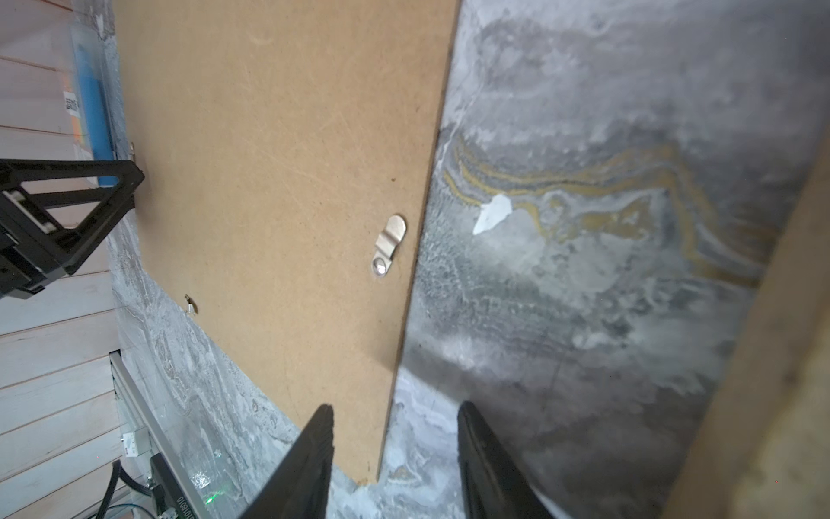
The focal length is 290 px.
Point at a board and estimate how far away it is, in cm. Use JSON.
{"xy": [283, 100], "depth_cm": 12.0}
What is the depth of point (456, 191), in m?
0.087
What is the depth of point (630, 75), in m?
0.061
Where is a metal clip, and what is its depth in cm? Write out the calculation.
Location: (390, 236)
Opposite edges: (374, 273), (400, 216)
Apparent size = √((400 - 374)² + (273 - 216)²) = 63 px
Real size ≈ 2.3 cm
Depth = focal length × real size / apparent size = 290 × 2.3 / 63 = 10.6 cm
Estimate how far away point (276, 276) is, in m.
0.146
